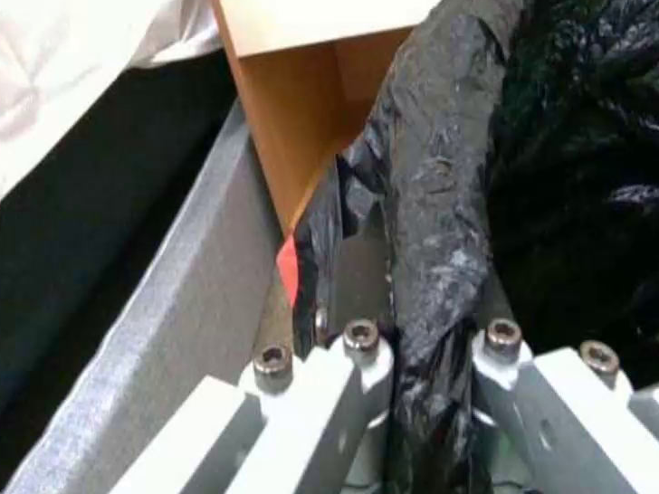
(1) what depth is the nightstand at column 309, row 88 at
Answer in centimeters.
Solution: 71.8 cm
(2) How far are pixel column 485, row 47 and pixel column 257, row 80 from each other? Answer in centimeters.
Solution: 48.6 cm
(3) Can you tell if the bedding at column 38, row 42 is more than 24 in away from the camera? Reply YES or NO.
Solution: NO
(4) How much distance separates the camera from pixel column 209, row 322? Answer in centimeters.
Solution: 52.3 cm
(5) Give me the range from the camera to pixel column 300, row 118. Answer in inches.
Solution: 27.3 in
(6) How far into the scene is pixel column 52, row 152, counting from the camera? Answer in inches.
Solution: 15.5 in
